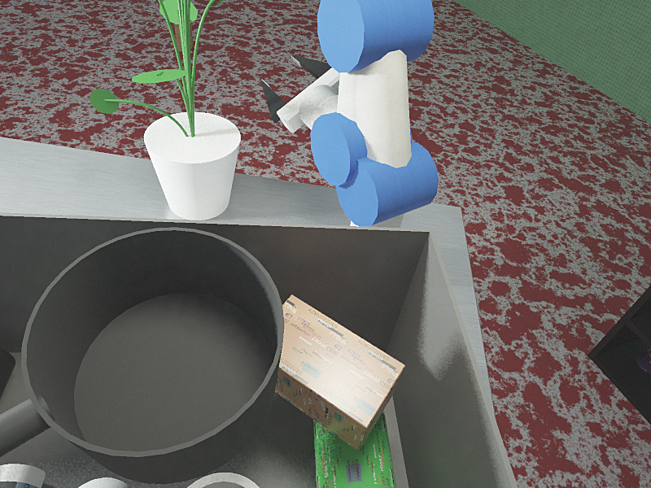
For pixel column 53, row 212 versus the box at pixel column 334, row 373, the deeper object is pixel column 53, row 212.
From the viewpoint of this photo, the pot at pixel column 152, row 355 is 406 millimetres away.
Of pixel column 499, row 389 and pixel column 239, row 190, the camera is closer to pixel column 239, row 190.
